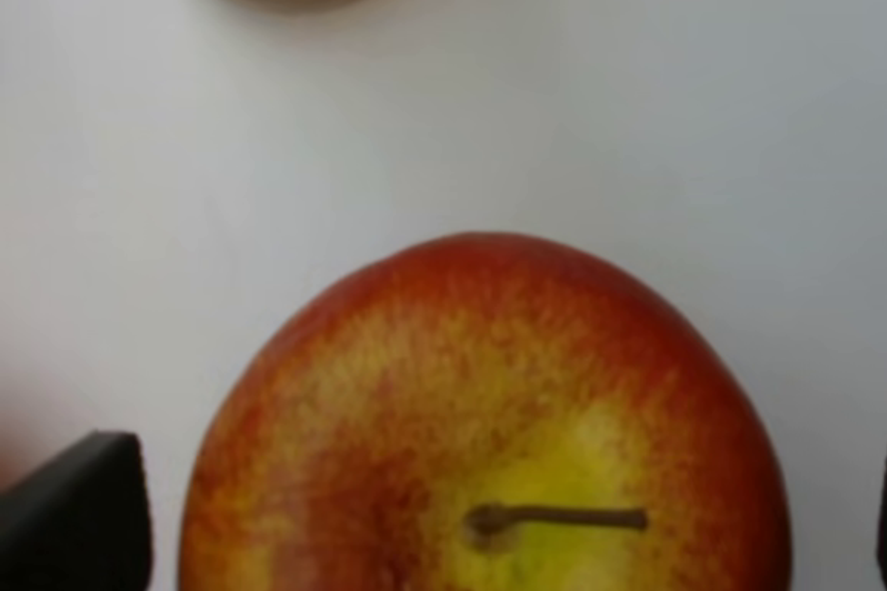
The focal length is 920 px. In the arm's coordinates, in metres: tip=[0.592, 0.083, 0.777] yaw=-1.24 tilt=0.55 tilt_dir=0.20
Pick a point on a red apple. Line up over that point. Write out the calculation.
Red apple: pixel (484, 436)
Where the gripper would land: (524, 478)
Error right in the image ≈ -0.006 m
Error up in the image ≈ 0.006 m
Image right, in the arm's axes = (cos(yaw), sin(yaw)) = (cos(-1.24), sin(-1.24)) = (0.325, -0.946)
Image up, in the arm's axes = (-sin(yaw), cos(yaw)) = (0.946, 0.325)
Move = error right * image right + error up * image up = -0.006 * (0.325, -0.946) + 0.006 * (0.946, 0.325) = (0.004, 0.008) m
New position = tip + move = (0.592, 0.083) + (0.004, 0.008) = (0.596, 0.091) m
Distance to move = sqrt(0.004^2 + 0.008^2) = 0.009 m
Already lined up (within 0.02 m)? 0.009 < 0.02, so yes
